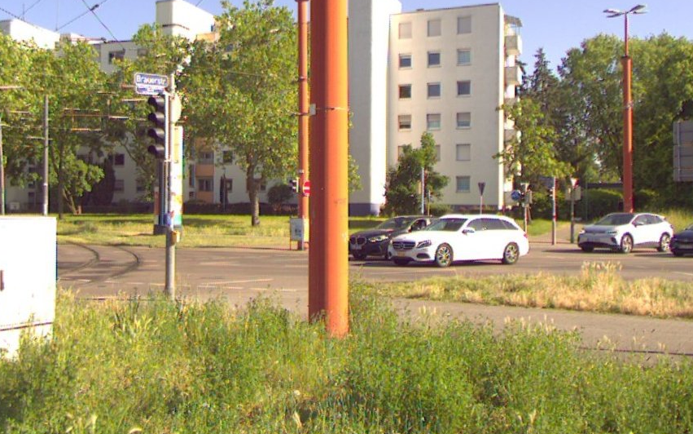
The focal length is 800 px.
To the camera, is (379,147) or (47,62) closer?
(47,62)

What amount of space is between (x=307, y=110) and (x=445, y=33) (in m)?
69.0

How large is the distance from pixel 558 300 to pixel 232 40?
4958cm

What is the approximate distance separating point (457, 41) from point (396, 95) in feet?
22.7

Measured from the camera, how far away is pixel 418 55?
76422 mm

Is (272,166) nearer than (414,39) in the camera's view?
Yes

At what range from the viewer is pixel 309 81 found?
895 cm

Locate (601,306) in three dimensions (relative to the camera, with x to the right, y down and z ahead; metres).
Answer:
(3.77, 1.30, 13.21)

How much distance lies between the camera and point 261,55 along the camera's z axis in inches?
2172

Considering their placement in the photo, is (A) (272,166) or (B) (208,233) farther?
(A) (272,166)

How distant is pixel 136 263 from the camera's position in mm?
21473

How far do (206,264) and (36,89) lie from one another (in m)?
40.9

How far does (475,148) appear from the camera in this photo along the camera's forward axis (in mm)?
75139

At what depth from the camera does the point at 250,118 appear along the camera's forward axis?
5280cm

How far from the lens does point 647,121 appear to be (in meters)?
84.0

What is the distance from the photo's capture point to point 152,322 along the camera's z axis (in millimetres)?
7532

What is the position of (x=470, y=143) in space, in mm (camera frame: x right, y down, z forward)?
(10681, -6415, 75282)

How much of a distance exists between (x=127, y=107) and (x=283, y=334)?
48.8 metres

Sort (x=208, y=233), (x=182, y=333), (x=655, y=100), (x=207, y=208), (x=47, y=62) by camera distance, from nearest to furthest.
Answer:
1. (x=182, y=333)
2. (x=208, y=233)
3. (x=47, y=62)
4. (x=207, y=208)
5. (x=655, y=100)

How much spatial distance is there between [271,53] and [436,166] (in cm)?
2600

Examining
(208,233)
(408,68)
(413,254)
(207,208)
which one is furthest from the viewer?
(408,68)

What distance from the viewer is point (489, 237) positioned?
2483 cm

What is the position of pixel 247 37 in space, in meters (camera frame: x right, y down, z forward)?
(-7.05, -12.17, 56.28)
